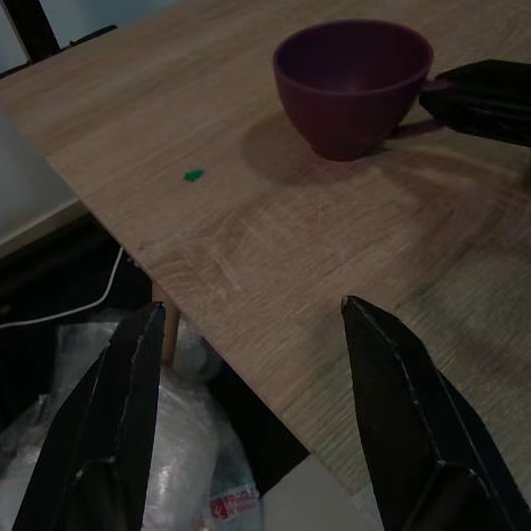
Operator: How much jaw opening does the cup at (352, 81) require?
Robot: About 0.098 m
